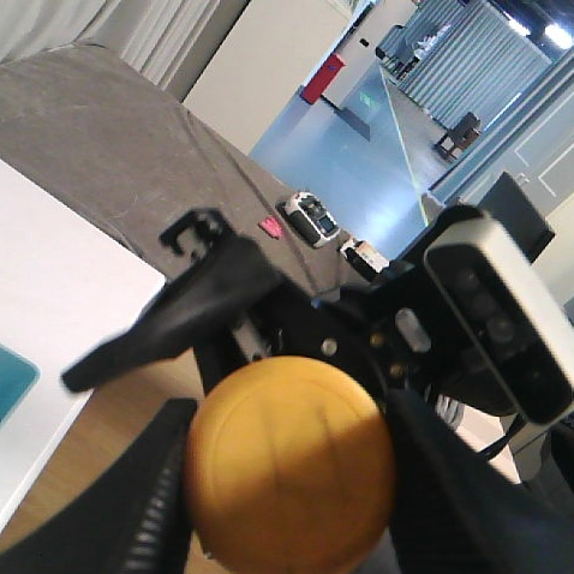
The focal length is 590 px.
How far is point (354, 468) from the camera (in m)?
0.092
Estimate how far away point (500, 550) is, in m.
0.071
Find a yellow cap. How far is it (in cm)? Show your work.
Location: (290, 467)
Edges: (185, 466), (393, 466)
Size in the image = 393 - 185 = 208 px
Actual size ≈ 3.3 cm
Depth = focal length · actual size / size in the image = 590 · 3.3 / 208 = 9.4 cm
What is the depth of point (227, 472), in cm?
8.8
